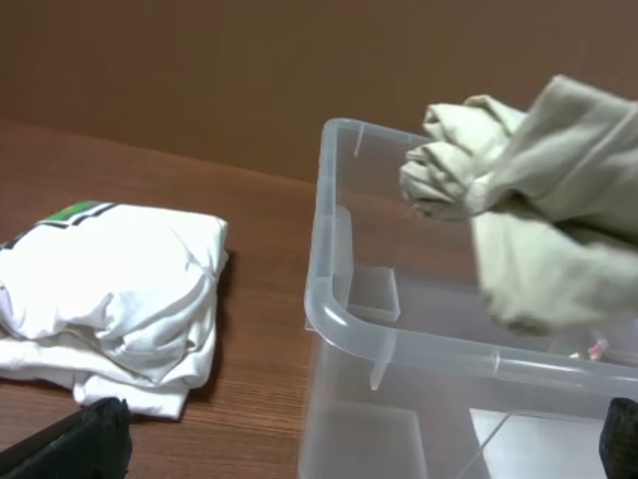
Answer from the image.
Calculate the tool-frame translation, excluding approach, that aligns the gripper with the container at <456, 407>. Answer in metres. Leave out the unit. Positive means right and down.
(0.042, 0.099)

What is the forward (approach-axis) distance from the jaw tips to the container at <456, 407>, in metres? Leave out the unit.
0.107

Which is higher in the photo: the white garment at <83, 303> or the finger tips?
the white garment at <83, 303>

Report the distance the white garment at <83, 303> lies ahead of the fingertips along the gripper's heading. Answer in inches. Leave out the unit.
6.5

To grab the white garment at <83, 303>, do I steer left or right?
left

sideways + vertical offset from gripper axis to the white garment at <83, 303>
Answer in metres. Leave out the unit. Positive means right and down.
(-0.164, 0.078)

